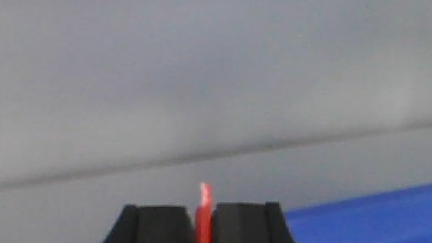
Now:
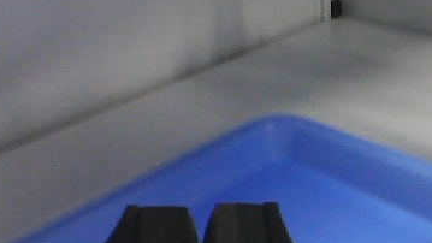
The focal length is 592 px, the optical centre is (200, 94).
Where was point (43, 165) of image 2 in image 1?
[225, 178]
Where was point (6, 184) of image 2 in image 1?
[190, 185]
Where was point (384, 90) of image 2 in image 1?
out of view
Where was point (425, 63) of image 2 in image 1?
out of view
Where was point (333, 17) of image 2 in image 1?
out of view
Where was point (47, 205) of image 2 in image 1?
hidden
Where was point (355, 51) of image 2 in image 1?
out of view
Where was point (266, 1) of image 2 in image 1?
out of view
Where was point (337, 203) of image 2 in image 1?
out of view
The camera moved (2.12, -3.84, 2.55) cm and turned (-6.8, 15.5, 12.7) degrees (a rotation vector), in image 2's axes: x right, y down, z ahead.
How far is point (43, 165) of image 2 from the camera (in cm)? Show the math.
Match in image 1: (225, 178)
Lens distortion: small
Corrected for the turn = (225, 178) rotated by (6.8, -15.5, -12.7) degrees = (75, 119)
Parallax in y = 119 - 165 = -46 px
Pixels from centre = 119 - 94 = 25 px
Depth = (focal length × move down - pixels from centre × move ahead) / parallax = (592 × (-3.84) - 25 × 2.55) / (-46) = (-2273.28 - 63.75) / (-46) = -2337.03 / (-46) = 50.8 cm
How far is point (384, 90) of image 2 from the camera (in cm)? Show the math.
Match in image 1: out of view, so can't triangulate
Estimated depth ≈ 57.3 cm
